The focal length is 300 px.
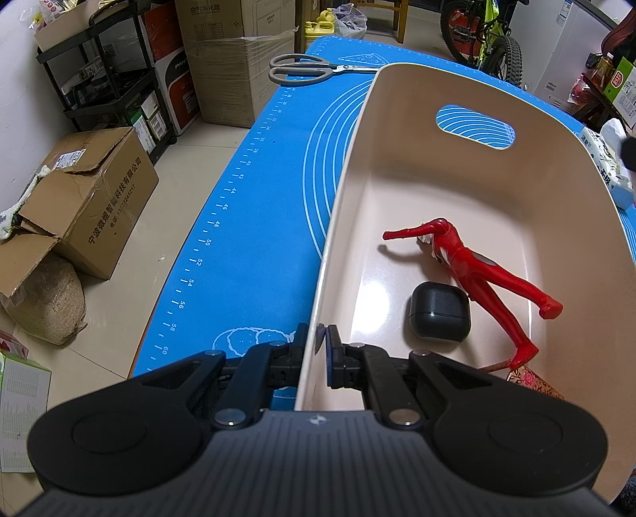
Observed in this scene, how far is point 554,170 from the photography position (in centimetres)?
21.0

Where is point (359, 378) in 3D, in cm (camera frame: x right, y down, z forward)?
(1.3, 4.0, 9.4)

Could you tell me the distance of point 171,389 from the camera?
6.4cm

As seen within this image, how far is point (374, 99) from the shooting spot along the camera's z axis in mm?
190

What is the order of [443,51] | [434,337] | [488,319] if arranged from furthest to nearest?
[443,51]
[488,319]
[434,337]

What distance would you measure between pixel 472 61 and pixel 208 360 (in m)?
1.487

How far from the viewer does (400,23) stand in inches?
56.23

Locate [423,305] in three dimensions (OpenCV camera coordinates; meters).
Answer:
(0.074, 0.033, 0.202)

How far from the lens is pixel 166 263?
74.2 cm

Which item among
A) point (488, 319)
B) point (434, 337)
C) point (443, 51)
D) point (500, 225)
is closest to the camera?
point (434, 337)

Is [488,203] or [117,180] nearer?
[488,203]

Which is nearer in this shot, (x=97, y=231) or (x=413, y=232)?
(x=413, y=232)

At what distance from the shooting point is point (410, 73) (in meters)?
0.200

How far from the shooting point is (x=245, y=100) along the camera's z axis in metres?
0.903

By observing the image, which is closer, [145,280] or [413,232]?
[413,232]

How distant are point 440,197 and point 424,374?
0.805 ft

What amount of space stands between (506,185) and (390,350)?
8.38 inches

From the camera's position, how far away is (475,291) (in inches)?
7.70

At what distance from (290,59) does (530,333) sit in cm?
51.3

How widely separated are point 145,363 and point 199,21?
956 mm

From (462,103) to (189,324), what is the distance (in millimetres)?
298

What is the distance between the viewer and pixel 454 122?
354mm

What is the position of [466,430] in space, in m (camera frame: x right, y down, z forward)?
(0.032, 0.037, 0.051)
